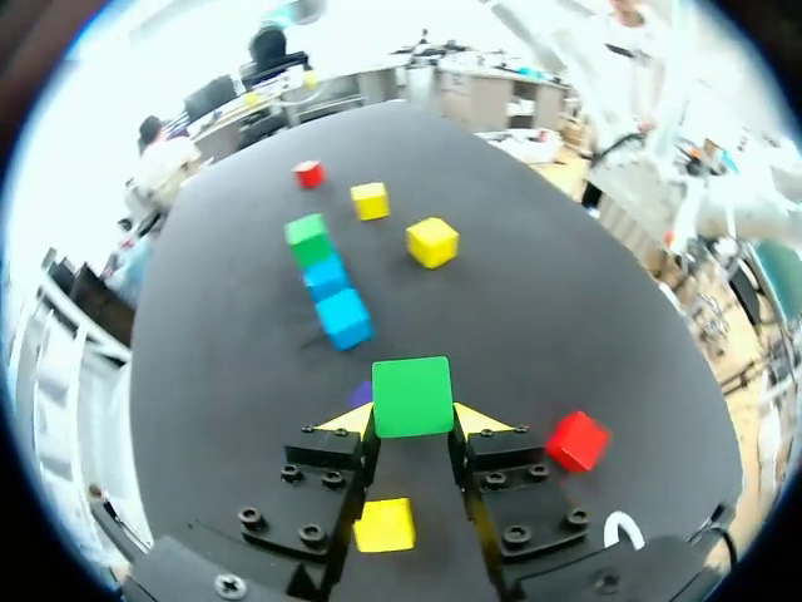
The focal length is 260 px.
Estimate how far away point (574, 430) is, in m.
0.14
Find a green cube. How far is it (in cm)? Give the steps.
Pixel: (412, 396)
Edges: (372, 401), (451, 394)
Span in pixels = √((451 - 372)² + (401 - 394)²) = 79 px
Physical span ≈ 3.1 cm
Depth = focal length · physical span / span in pixels = 260 · 3.1 / 79 = 10.2 cm
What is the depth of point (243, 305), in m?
0.23
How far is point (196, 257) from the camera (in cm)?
28.6
